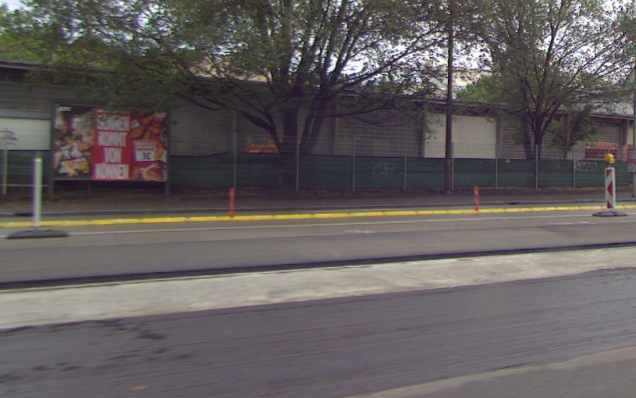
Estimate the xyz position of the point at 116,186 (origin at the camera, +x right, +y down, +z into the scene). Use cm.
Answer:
(-706, -49, 2553)

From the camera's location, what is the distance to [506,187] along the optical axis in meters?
30.8

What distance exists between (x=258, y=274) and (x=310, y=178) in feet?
64.0

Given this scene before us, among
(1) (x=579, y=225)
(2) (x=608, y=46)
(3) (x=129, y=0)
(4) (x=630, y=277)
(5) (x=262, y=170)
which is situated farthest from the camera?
(2) (x=608, y=46)

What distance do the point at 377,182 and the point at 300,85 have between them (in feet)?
18.0

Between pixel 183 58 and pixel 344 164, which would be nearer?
pixel 183 58

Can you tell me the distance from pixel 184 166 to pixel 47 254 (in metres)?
17.1

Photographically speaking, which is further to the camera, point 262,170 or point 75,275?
point 262,170

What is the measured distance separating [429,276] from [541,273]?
1.52 metres

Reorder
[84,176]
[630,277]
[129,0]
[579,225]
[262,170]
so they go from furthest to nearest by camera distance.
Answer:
[262,170] > [84,176] > [129,0] > [579,225] > [630,277]

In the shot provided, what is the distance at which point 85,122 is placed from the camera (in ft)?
81.6

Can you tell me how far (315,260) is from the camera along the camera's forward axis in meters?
9.35

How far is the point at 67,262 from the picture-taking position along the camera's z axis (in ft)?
29.1

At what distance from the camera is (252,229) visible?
12053 millimetres

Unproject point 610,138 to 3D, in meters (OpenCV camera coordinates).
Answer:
(19.03, -3.76, 40.70)

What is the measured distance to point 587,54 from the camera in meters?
31.0

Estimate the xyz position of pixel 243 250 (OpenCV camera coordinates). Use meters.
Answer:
(-0.99, 0.68, 9.68)

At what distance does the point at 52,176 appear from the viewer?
24.6 metres

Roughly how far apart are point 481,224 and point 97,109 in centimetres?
1696

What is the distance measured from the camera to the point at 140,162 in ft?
83.6

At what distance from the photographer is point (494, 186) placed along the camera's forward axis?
31.1 metres

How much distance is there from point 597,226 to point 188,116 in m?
27.9

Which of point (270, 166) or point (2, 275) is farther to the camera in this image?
point (270, 166)
